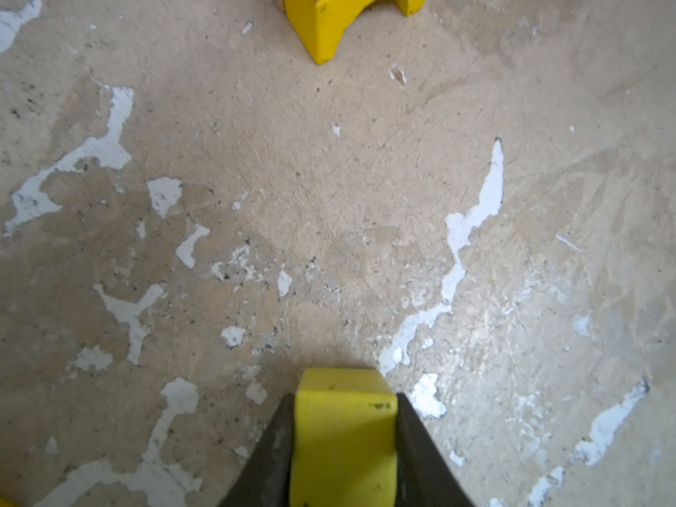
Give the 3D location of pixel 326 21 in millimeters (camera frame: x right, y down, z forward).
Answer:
(-4, -83, 108)

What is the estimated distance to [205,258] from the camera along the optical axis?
11.4cm

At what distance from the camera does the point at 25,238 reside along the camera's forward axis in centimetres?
11.1

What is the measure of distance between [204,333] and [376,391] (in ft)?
0.223

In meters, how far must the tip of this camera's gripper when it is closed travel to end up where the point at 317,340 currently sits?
0.027

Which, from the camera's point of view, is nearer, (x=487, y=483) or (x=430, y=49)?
(x=487, y=483)

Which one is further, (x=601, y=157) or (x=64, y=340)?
(x=601, y=157)

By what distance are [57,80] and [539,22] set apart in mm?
219

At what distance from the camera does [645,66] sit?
5.37 inches

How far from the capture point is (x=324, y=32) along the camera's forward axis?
0.112 meters

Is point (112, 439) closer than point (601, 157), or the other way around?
point (112, 439)

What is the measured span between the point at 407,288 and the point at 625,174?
0.116 metres

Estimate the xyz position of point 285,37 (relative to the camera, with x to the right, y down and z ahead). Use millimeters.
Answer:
(-24, -91, 127)

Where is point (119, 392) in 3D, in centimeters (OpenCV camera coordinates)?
(-8.0, 4.8, 10.6)

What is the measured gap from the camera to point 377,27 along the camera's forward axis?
0.130m

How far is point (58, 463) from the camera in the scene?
0.103m

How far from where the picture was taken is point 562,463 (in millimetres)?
112

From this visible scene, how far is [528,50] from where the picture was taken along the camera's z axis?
0.134m

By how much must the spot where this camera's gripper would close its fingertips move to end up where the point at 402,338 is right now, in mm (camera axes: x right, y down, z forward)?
(25, -18, 20)

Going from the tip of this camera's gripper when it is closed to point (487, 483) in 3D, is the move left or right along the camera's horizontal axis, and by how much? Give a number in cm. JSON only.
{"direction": "right", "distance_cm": 5.7}

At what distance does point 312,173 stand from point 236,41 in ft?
0.215

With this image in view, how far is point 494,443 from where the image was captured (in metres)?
0.111

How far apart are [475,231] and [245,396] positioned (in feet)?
0.366

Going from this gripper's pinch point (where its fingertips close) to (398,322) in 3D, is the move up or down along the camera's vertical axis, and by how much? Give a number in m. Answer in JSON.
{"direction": "up", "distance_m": 0.024}

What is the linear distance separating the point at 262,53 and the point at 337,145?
52 mm
